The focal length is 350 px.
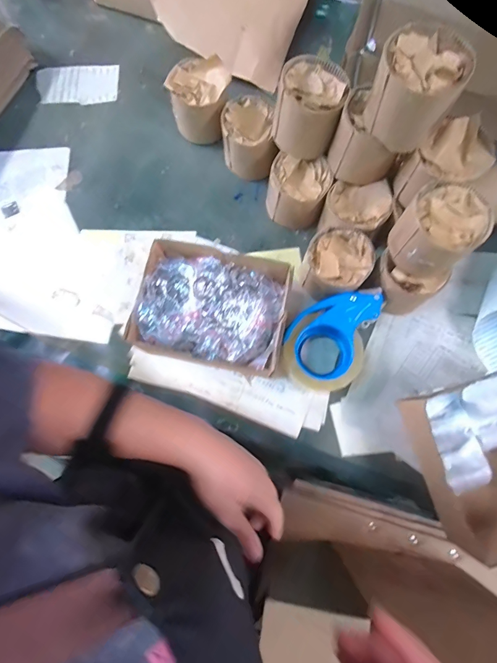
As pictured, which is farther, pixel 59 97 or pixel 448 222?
pixel 59 97

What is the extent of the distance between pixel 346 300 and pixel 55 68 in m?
0.682

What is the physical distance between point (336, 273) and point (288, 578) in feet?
1.612

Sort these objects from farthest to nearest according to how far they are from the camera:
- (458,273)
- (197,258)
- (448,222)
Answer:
(458,273) > (197,258) > (448,222)

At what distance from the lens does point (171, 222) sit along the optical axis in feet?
1.941

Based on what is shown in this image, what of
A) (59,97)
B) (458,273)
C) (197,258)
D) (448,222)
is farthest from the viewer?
(59,97)

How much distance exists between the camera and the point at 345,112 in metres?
0.447

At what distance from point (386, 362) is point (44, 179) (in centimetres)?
64.1

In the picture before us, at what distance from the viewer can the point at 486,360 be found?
20.40 inches

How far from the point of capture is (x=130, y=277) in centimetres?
56.6

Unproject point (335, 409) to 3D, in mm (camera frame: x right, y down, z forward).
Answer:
(126, 114, 515)

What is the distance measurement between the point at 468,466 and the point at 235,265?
41.1 cm

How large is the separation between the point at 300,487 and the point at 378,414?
0.218 meters

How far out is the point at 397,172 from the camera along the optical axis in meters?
0.491

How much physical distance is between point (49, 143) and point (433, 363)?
754mm

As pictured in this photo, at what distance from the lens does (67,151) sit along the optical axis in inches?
24.27

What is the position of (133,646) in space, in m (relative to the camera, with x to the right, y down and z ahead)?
(-0.048, 0.131, 0.148)

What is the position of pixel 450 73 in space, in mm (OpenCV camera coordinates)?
(208, -266, 365)

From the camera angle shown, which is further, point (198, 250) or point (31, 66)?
point (31, 66)

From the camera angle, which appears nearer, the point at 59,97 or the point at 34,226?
the point at 34,226

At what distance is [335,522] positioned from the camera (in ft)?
2.014

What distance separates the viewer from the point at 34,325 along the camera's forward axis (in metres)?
0.547

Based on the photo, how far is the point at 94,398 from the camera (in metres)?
0.315
